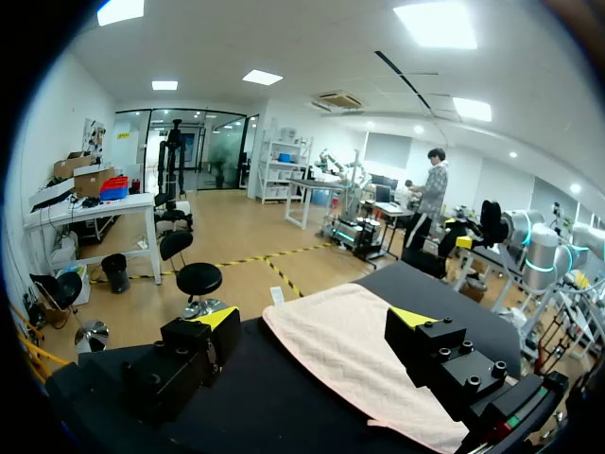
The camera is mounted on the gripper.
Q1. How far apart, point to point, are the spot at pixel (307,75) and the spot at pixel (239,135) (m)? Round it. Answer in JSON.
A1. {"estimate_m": 2.5}

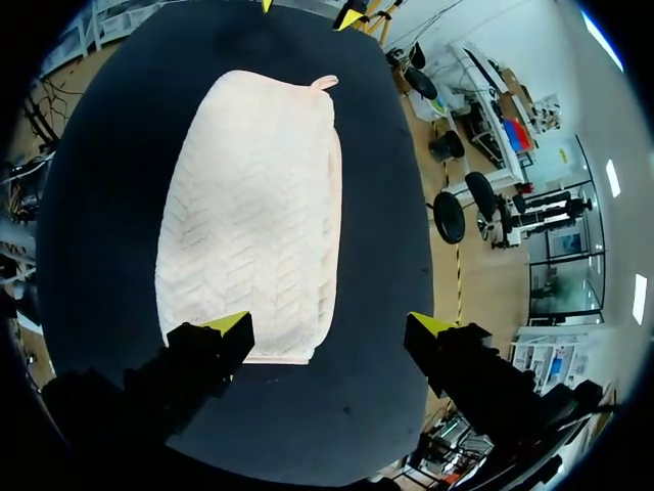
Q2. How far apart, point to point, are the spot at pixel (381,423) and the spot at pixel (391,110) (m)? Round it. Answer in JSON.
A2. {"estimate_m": 0.6}

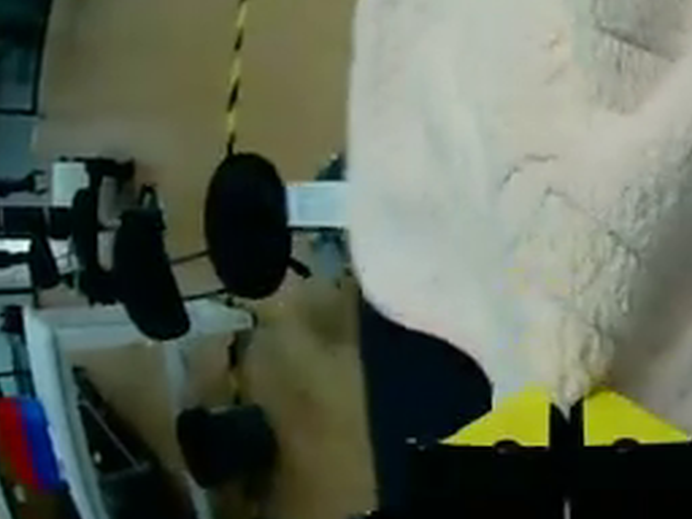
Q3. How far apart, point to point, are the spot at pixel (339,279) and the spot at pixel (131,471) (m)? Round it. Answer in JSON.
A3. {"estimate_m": 1.8}

